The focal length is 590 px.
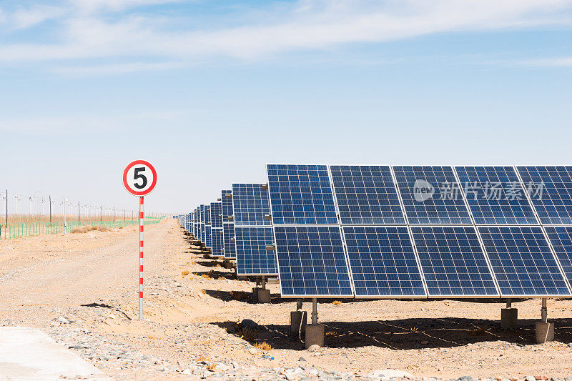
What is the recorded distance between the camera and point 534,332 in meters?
15.5

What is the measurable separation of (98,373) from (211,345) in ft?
15.9

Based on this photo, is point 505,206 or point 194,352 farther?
point 505,206

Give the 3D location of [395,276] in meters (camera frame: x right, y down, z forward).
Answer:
(2.48, 1.94, 13.38)

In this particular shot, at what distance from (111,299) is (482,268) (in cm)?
1114

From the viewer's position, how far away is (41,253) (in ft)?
146

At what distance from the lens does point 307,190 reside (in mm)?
15492

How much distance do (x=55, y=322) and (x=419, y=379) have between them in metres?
8.35

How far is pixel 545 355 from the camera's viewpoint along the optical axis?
12820 mm

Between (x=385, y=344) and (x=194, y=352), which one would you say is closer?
(x=194, y=352)

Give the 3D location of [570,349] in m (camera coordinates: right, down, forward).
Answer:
(6.36, 3.54, 13.21)

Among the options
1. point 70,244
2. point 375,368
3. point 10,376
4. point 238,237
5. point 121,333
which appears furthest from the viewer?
point 70,244

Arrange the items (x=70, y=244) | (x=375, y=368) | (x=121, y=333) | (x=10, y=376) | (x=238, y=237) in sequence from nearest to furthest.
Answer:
(x=10, y=376) < (x=375, y=368) < (x=121, y=333) < (x=238, y=237) < (x=70, y=244)

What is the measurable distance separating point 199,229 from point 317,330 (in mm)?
47537

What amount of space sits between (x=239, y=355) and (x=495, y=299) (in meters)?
12.7

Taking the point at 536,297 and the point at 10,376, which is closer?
the point at 10,376

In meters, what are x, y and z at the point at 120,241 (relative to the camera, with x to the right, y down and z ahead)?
(-16.96, 5.27, 60.66)

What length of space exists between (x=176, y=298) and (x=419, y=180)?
9.44 m

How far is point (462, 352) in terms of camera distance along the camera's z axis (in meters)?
13.2

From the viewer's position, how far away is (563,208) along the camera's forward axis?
1562 centimetres

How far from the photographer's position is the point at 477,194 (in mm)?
15750

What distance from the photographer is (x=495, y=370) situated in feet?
38.1

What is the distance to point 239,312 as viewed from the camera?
19828 millimetres
